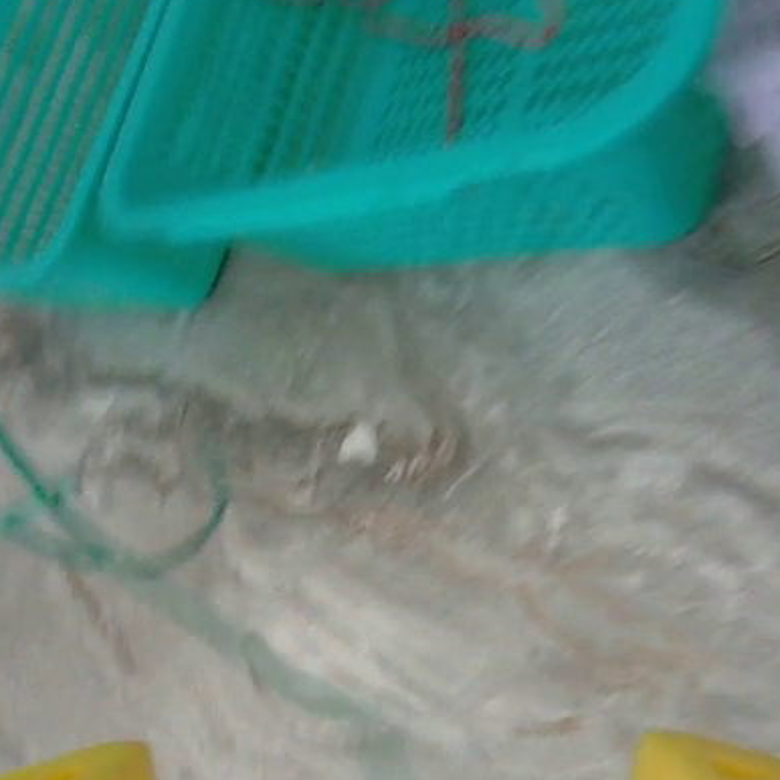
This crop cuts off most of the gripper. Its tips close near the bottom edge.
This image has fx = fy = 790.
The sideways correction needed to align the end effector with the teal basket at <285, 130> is 4.8 cm to the left.
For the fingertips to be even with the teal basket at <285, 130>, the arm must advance 34.9 cm.
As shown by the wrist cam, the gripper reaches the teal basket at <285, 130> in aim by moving up.
